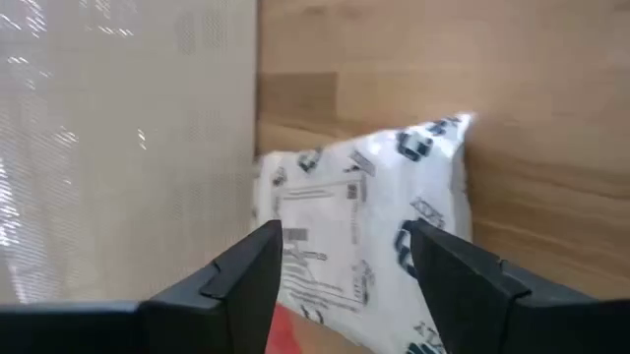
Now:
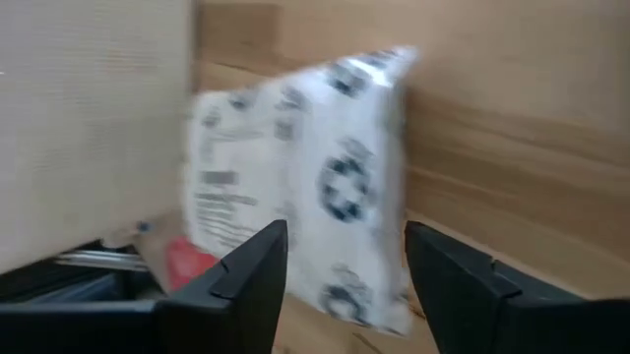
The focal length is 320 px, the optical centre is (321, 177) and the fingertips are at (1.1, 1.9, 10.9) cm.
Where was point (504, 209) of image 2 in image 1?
[589, 264]
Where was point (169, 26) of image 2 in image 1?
[236, 95]
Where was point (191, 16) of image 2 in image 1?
[254, 84]
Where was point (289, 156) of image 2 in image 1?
[360, 216]
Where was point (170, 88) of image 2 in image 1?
[238, 149]
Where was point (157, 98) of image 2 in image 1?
[226, 159]
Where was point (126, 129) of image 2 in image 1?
[200, 188]
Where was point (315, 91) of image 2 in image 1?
[383, 157]
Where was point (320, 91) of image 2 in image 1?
[388, 157]
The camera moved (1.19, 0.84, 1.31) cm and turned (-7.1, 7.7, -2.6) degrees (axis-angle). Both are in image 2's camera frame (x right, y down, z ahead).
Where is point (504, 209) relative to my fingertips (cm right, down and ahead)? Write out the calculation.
Same point in image 1: (589, 264)
Lens distortion: small
With the camera's turn undone = (589, 264) rotated by (7.1, -7.7, 2.6) degrees = (515, 226)
Disparity in y = 226 − 209 = 17 px
Pixels from centre = 226 − 177 = 49 px
Depth = (focal length × move down − pixels from centre × move ahead) ÷ disparity = (320 × 0.84 − 49 × 1.31) ÷ 17 = (268.8 − 64.19) ÷ 17 = 204.61 ÷ 17 = 12.0 cm
Right of the camera = (x − centre x) × depth ÷ focal length = (504 − 321) × 12.0 ÷ 320 = 6.9 cm
Down from the camera = (y − centre y) × depth ÷ focal length = (209 − 177) × 12.0 ÷ 320 = 1.2 cm
From the fingertips = (right, down, depth) − fingertips = (6.9, 1.2, 12.0) − (1.1, 1.9, 10.9) = (5.8, -0.7, 1.1) cm
Between the fingers? no
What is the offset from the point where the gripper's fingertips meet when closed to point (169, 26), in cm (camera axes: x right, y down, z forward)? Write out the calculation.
Same point in image 1: (236, 95)
Lens distortion: small, but the parallax is too slight for a reliable depth
Depth by eye ≈ 25.6 cm
Right of the camera ≈ -12.3 cm
Down from the camera ≈ -12.3 cm
From the fingertips = (right, down, depth) − fingertips = (-12.3, -12.3, 25.6) − (1.1, 1.9, 10.9) = (-13.4, -14.2, 14.7) cm
Between the fingers? no
